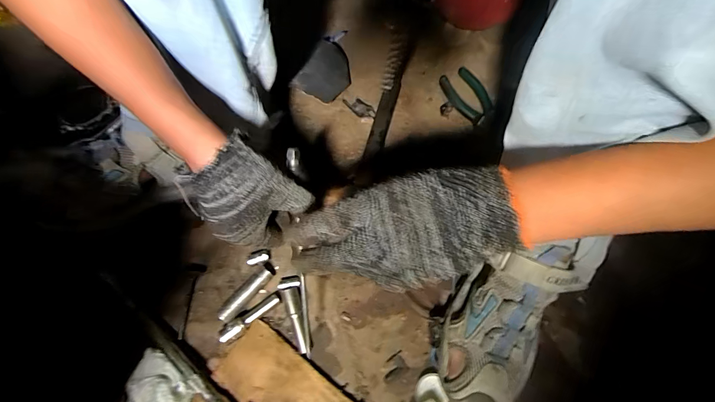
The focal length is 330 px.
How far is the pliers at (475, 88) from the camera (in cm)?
53.8
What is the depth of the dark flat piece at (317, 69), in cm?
54.5
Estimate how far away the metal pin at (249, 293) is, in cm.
42.2
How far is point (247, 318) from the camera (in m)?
0.404
